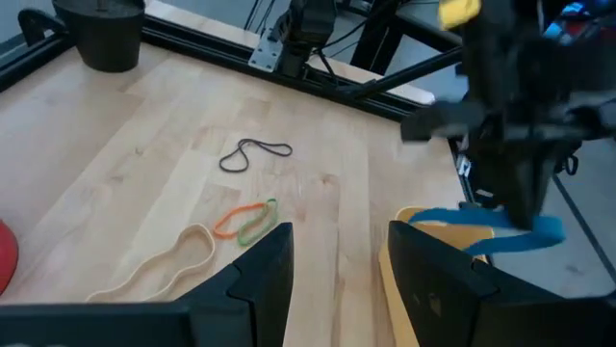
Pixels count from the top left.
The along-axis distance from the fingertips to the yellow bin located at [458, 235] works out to 26cm.
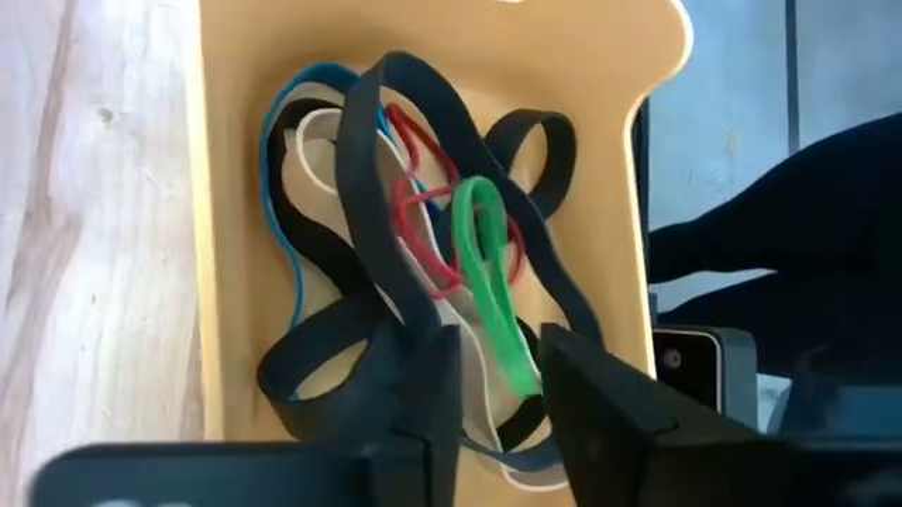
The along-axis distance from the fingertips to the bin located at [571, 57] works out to 8cm.
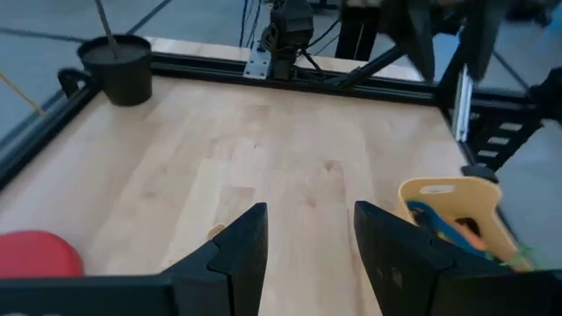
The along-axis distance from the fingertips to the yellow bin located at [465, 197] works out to 25cm.
